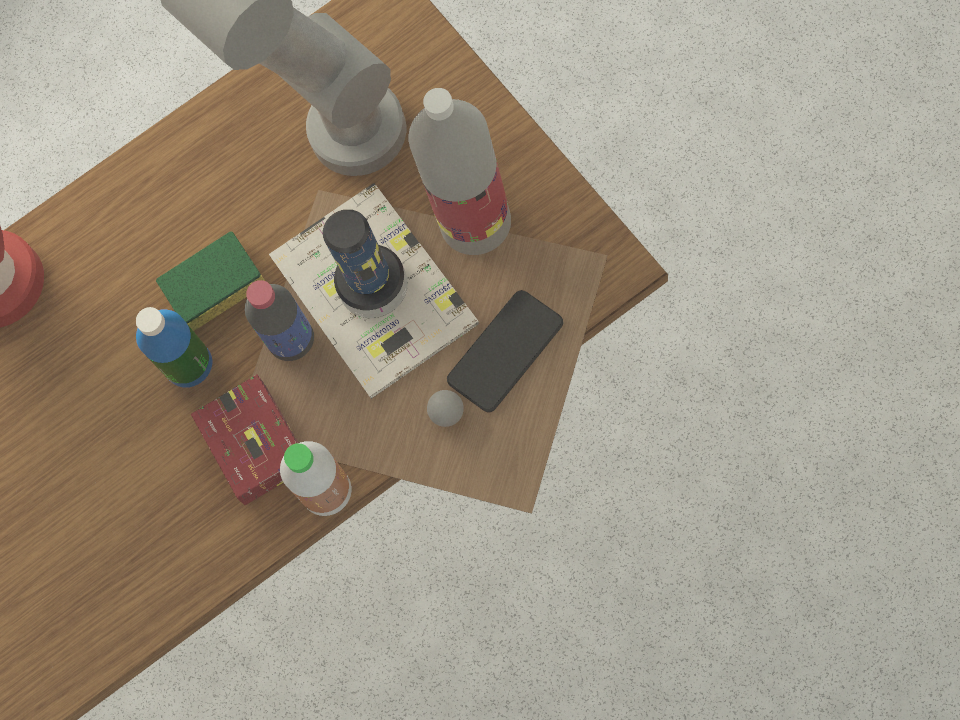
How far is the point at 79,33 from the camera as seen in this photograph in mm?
3133

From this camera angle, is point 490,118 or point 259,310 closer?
point 259,310

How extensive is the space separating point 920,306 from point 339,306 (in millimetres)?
1182

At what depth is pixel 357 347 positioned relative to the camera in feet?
6.443

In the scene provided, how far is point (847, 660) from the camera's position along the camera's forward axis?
256.8 centimetres

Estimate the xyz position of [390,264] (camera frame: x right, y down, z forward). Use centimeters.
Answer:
(-10.7, -11.4, 195.6)

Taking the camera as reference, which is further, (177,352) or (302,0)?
(302,0)

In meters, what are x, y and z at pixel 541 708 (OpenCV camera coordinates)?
(0.098, 0.553, 2.603)

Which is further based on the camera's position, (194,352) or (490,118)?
(490,118)

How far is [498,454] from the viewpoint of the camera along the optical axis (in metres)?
1.907

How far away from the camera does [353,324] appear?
1.974 metres

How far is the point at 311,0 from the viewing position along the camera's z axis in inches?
121.74

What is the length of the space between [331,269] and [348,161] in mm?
137

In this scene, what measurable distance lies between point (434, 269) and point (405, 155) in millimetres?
166

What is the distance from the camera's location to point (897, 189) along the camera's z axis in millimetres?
2818

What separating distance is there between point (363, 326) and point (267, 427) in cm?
17.0

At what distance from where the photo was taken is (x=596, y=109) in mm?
2941

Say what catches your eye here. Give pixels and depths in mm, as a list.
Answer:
- box (246, 438): 1915 mm
- bottle (278, 320): 1874 mm
